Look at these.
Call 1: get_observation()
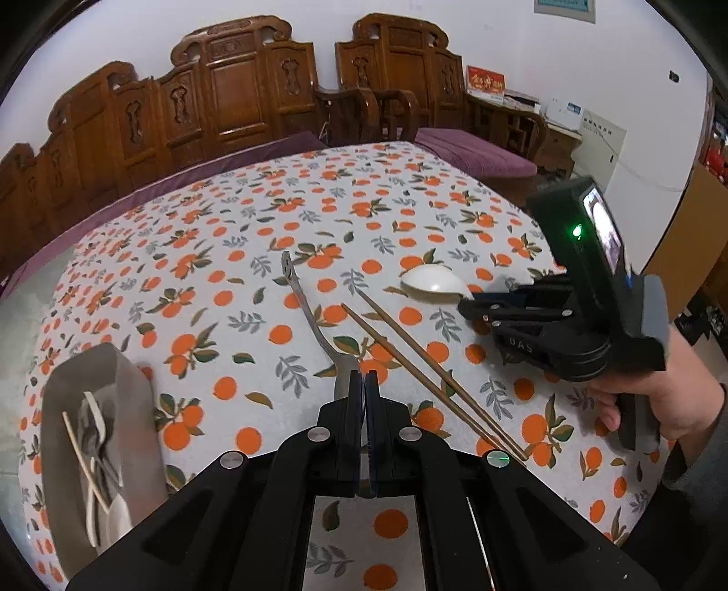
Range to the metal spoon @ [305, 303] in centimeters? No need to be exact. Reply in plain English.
From where the picture was taken, the metal spoon @ [305, 303] is about 26 cm away.
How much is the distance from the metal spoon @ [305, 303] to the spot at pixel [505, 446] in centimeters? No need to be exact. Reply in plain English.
distance from the metal spoon @ [305, 303] to the spot at pixel [505, 446] is roughly 21 cm
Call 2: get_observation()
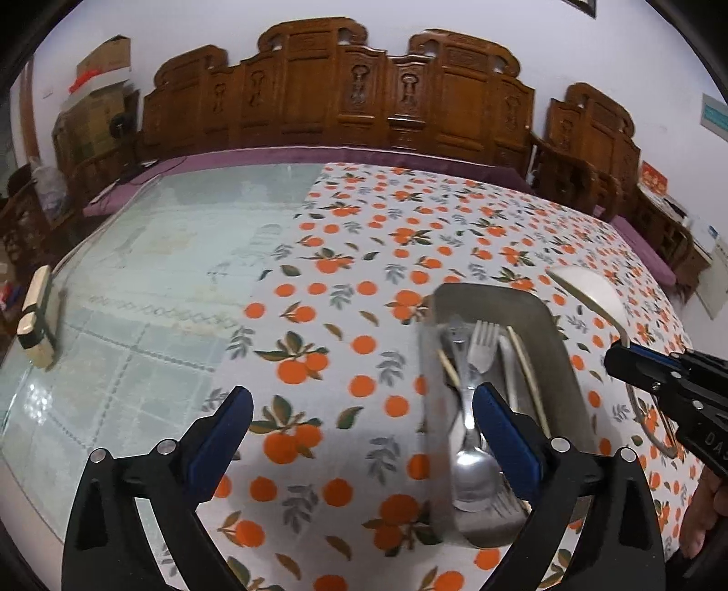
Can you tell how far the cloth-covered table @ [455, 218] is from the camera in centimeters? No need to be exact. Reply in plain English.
Relative to the camera, the cloth-covered table @ [455, 218] sits at a depth of 43 cm.
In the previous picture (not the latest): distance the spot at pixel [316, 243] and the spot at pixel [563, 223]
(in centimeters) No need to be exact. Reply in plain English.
From the spot at pixel [316, 243] to the spot at pixel [563, 223] it is 26 cm.
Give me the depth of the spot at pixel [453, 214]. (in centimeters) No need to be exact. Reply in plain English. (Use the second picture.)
In camera coordinates, the spot at pixel [453, 214] has a depth of 44 cm.
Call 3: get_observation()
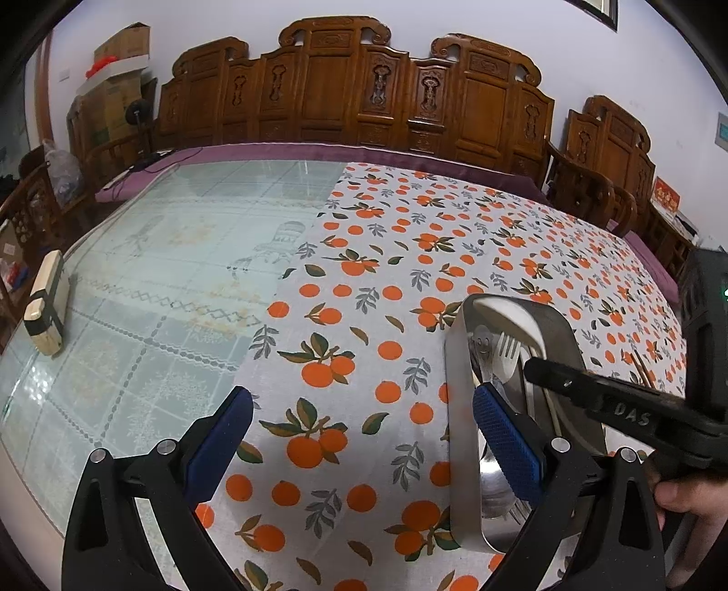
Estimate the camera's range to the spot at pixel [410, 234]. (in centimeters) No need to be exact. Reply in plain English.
The depth of the spot at pixel [410, 234] is 39 cm.
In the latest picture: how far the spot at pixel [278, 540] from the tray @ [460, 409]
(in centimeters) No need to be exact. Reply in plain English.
The 3D distance between the spot at pixel [278, 540] and the tray @ [460, 409] comes to 16 cm.
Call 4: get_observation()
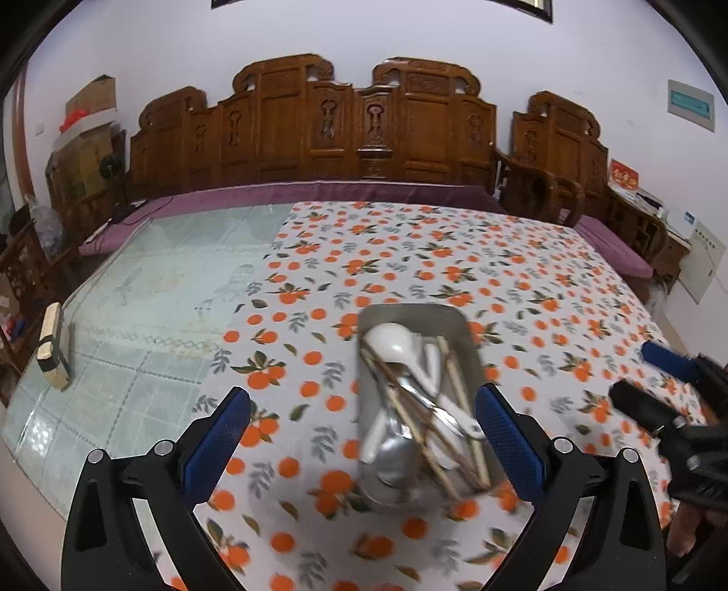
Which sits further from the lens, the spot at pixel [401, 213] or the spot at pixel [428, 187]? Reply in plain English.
Of the spot at pixel [428, 187] and the spot at pixel [401, 213], the more distant from the viewpoint is the spot at pixel [428, 187].
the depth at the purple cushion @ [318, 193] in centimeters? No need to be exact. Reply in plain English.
Seen from the camera, the purple cushion @ [318, 193] lies at a depth of 105 cm.
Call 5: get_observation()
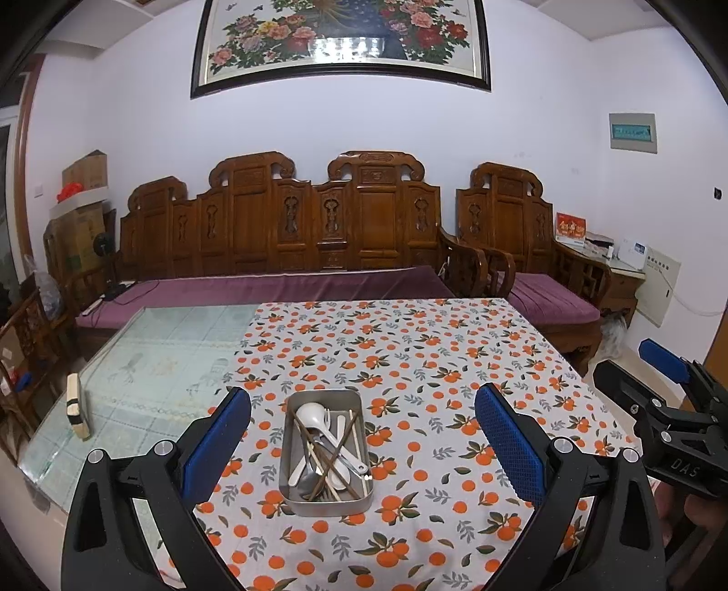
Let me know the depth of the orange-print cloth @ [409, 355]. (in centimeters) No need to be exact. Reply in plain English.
Judging by eye, the orange-print cloth @ [409, 355] is 64 cm from the camera.
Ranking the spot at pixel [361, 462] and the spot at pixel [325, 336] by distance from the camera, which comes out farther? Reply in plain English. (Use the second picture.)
In terms of distance to the camera, between the spot at pixel [361, 462] and the spot at pixel [325, 336] the larger belongs to the spot at pixel [325, 336].
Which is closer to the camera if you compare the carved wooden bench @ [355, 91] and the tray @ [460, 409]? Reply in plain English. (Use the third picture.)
For the carved wooden bench @ [355, 91] versus the tray @ [460, 409], closer to the camera is the tray.
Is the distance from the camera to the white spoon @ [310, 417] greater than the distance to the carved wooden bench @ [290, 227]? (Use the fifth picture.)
no
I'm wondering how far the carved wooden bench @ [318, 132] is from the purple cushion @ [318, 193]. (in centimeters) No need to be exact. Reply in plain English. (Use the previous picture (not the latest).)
Going straight from the purple cushion @ [318, 193] to the carved wooden bench @ [318, 132] covers 38 cm.
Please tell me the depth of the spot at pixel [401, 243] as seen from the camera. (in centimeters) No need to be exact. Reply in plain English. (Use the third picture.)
The range from the camera to the spot at pixel [401, 243] is 37 cm.
